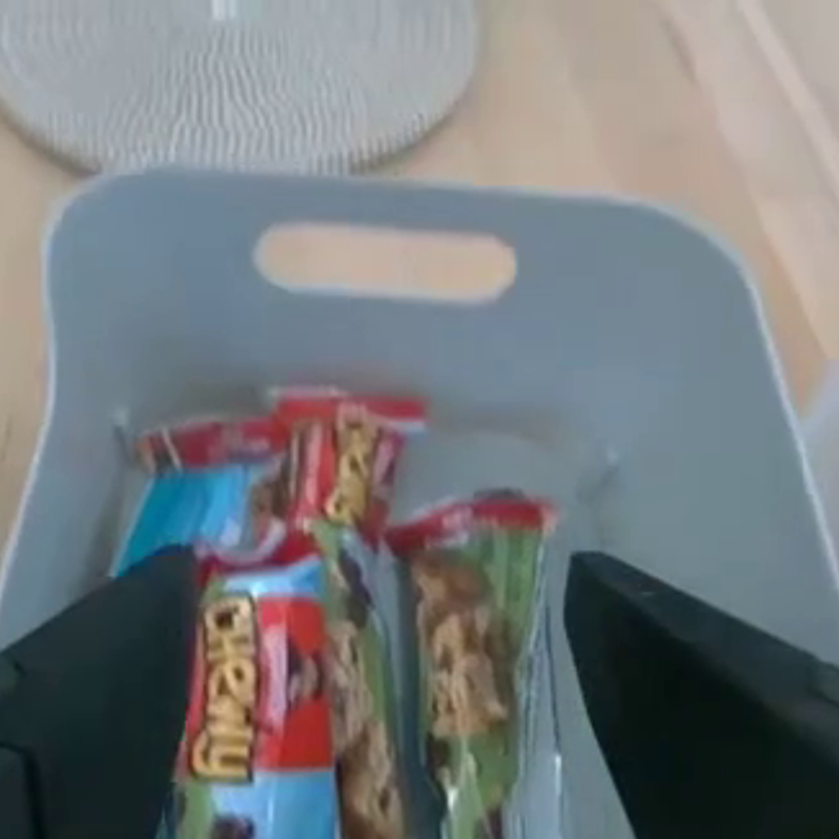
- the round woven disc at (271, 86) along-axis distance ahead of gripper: 23.9 cm
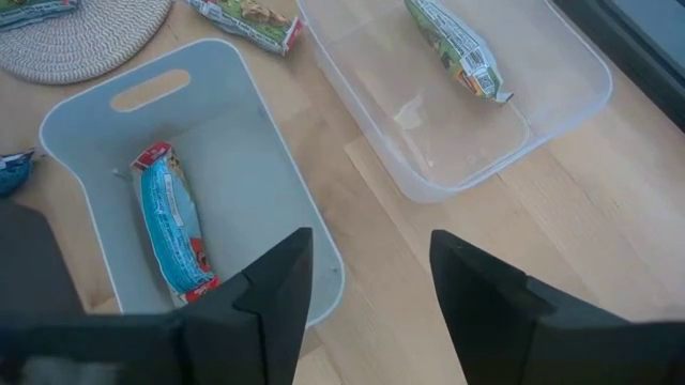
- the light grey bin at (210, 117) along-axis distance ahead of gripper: 20.4 cm
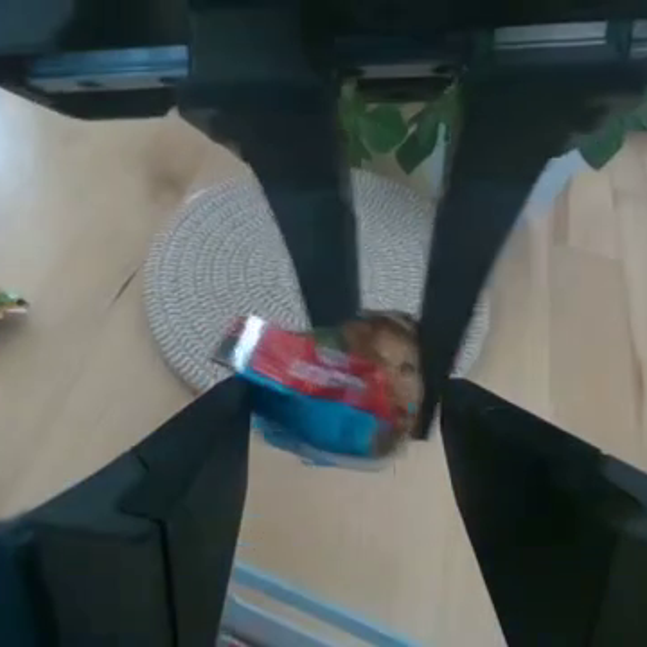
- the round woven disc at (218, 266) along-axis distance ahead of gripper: 22.8 cm
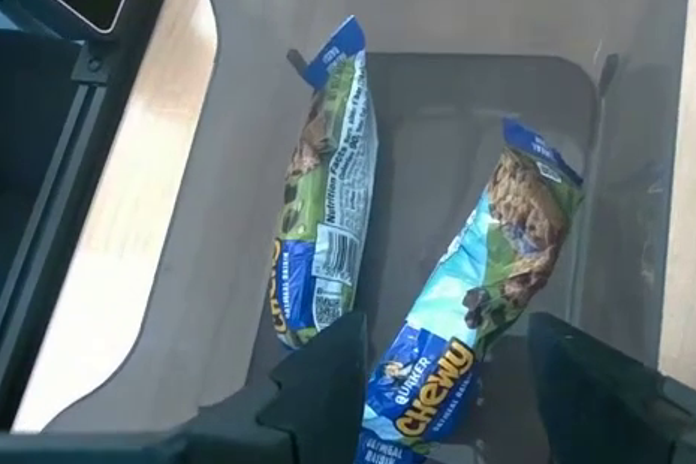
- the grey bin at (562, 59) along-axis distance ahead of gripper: 11.1 cm
